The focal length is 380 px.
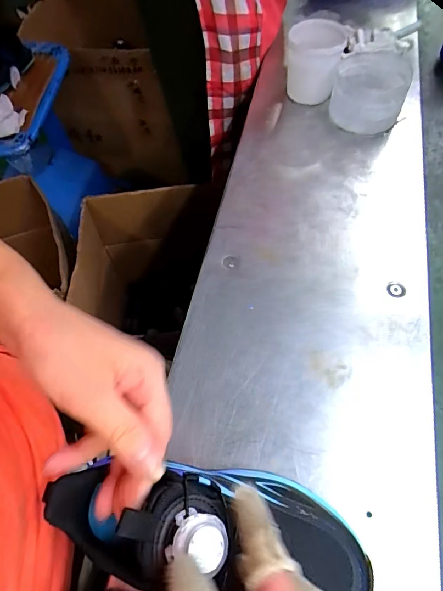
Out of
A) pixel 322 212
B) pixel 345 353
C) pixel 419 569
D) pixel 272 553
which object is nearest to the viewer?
pixel 272 553

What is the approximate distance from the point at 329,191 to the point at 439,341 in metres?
0.209

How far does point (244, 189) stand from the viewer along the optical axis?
18.76 inches

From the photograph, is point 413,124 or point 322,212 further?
point 413,124

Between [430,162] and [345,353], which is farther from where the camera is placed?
[430,162]

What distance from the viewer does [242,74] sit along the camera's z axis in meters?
0.600

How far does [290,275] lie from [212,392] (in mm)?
149

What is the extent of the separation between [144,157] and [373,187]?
0.936 m

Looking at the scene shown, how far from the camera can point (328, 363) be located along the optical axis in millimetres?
359

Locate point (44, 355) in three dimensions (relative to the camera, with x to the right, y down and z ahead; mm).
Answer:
(-92, 32, 200)

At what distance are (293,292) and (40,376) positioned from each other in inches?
10.46

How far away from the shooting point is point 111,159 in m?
1.272

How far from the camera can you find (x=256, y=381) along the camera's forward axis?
0.357 meters

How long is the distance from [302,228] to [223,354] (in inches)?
6.87

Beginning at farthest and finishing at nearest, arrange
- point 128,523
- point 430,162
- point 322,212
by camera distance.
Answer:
point 430,162, point 322,212, point 128,523

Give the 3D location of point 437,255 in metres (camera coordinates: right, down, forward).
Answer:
(0.246, -0.046, 0.437)

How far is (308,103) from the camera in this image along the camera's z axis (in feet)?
1.815

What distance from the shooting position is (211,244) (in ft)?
1.439

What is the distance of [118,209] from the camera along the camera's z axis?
0.810 m

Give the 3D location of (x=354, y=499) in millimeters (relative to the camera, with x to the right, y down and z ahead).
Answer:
(106, 163, 308)

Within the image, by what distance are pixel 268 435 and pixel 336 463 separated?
0.195 feet

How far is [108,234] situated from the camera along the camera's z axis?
874 millimetres
